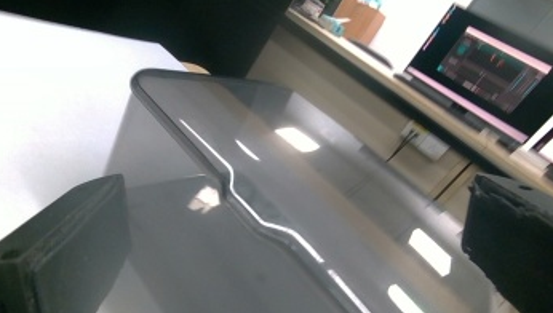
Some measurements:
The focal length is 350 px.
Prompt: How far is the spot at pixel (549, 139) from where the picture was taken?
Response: 143.5 centimetres.

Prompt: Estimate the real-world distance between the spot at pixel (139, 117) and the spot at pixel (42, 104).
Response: 16.0 centimetres.

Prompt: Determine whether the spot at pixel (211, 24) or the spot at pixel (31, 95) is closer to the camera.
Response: The spot at pixel (31, 95).

